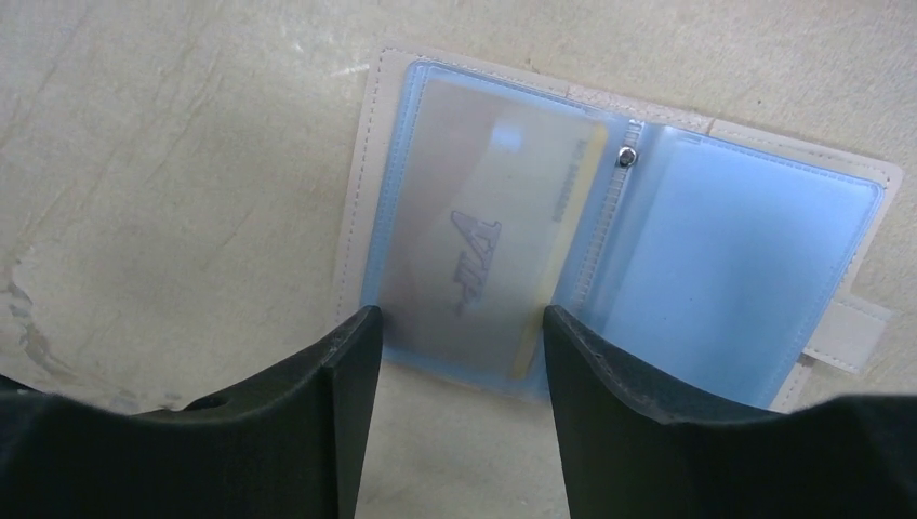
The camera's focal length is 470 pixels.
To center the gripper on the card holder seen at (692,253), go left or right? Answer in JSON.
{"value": "right"}
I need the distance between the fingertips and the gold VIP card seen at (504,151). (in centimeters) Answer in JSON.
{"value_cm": 5}
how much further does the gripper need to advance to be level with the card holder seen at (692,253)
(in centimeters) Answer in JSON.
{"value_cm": 1}
